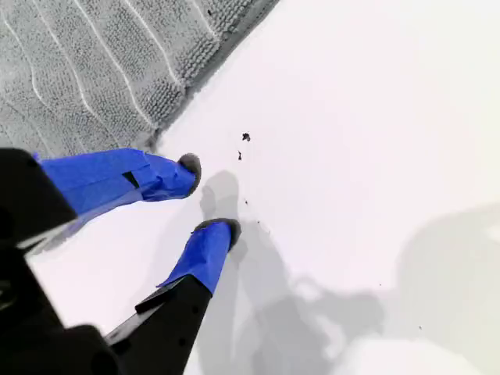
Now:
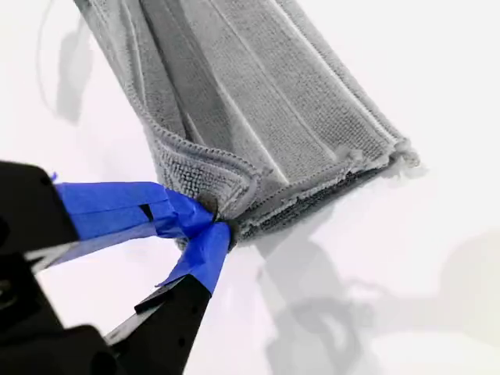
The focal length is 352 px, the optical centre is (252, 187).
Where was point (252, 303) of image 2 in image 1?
[76, 307]
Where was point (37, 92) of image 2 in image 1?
out of view
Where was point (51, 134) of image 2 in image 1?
out of view
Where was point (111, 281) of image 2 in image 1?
out of view
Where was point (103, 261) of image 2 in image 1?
out of view
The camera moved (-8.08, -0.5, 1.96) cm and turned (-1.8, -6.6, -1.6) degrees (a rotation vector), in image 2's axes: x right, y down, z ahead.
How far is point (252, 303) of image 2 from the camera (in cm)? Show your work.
Same point in image 1: (76, 307)
Lens distortion: small
Without the rotation = (76, 307) rotated by (1.8, 6.6, 1.6) degrees = (123, 285)
Parallax in x = 123 - 252 = -129 px
Pixels from centre = 123 - 252 = -129 px
Depth = (focal length * move right - pixels from centre * move ahead) / parallax = (352 * (-8.08) - (-129) * 1.96) / (-129) = (-2844.16 - (-252.84)) / (-129) = -2591.32 / (-129) = 20.1 cm
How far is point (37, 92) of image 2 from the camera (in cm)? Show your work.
Same point in image 1: out of view, so can't triangulate
Depth: about 31.5 cm
